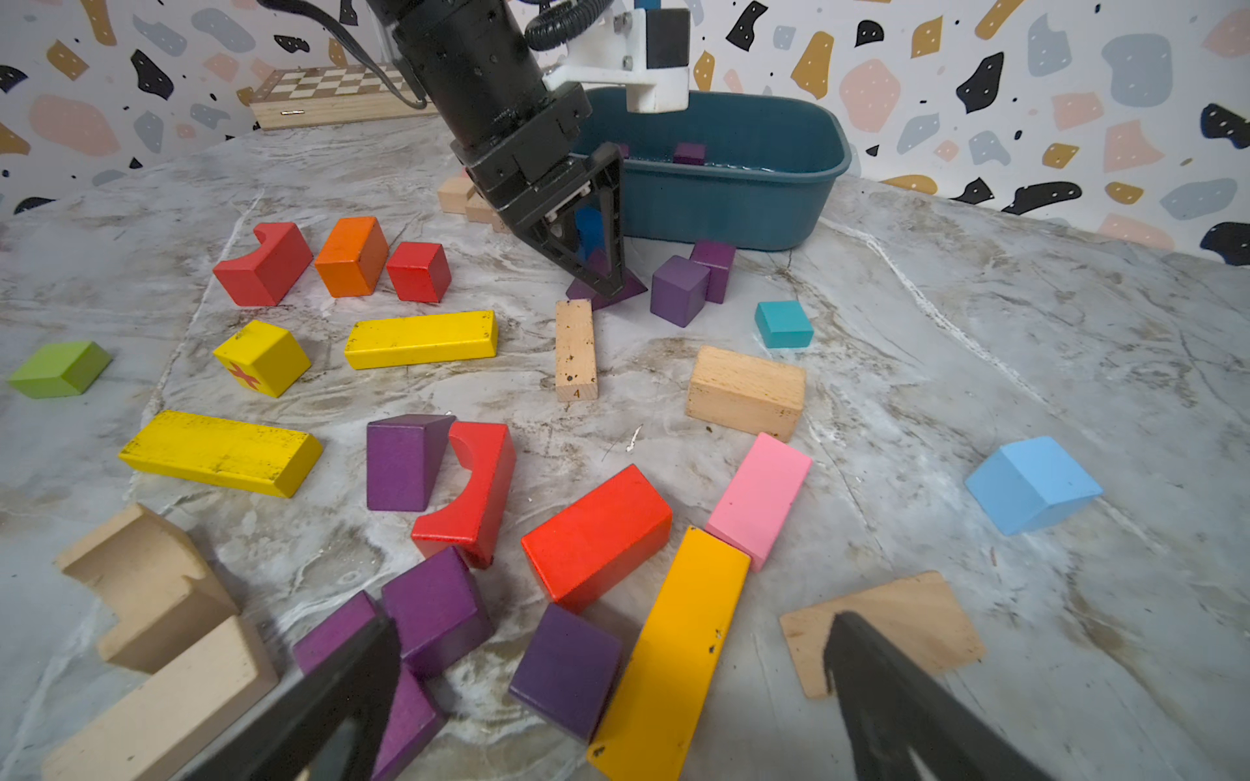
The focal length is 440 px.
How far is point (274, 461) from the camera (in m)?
0.221
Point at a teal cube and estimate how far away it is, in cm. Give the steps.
Location: (784, 323)
Edge pixels: (757, 326), (810, 323)
Span in pixels = sqrt((810 - 757)^2 + (326 - 323)^2) = 53 px
Physical span ≈ 3.3 cm
Depth = focal length * physical span / span in pixels = 440 * 3.3 / 53 = 27.4 cm
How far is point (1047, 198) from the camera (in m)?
0.423
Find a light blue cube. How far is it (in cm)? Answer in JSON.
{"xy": [1031, 481], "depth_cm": 19.5}
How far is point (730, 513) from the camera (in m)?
0.201
